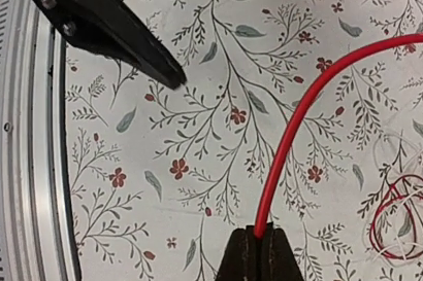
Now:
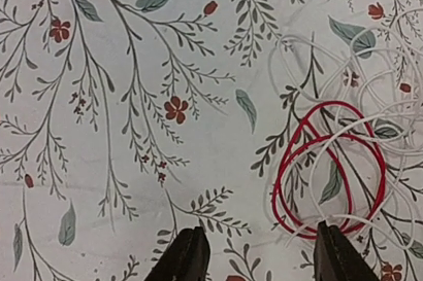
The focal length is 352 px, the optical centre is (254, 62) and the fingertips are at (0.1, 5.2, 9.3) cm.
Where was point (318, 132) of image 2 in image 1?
[400, 193]
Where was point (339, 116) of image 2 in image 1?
[414, 184]
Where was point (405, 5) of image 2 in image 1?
out of view
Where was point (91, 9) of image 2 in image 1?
[260, 104]
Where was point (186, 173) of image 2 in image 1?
[317, 213]
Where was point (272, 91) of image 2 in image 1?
[374, 166]
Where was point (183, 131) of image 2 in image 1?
[318, 187]
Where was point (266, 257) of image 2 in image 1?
[359, 270]
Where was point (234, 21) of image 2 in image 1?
[354, 120]
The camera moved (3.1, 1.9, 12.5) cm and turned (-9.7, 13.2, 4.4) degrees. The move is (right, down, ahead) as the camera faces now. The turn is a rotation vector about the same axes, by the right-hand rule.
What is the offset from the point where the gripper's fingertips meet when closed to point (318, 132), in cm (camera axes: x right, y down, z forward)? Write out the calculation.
In image 1: (400, 193)
Lens distortion: too large to triangulate
Estimated depth: about 19.3 cm
Right of the camera = (x - centre x) * depth / focal length = (318 - 254) * 19.3 / 352 = 3.5 cm
Down from the camera = (y - centre y) * depth / focal length = (132 - 62) * 19.3 / 352 = 3.8 cm
From the fingertips = (right, down, depth) - fingertips = (3.5, 3.8, 19.3) - (0.1, 5.2, 9.3) = (3.4, -1.4, 10.0) cm
Between the fingers? no
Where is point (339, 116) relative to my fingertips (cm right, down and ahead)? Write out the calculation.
In image 1: (414, 184)
Lens distortion: too large to triangulate
Estimated depth: about 19.6 cm
Right of the camera: about 4.9 cm
Down from the camera: about 3.1 cm
From the fingertips = (right, down, depth) - fingertips = (4.9, 3.1, 19.6) - (0.1, 5.2, 9.3) = (4.8, -2.1, 10.3) cm
Between the fingers? no
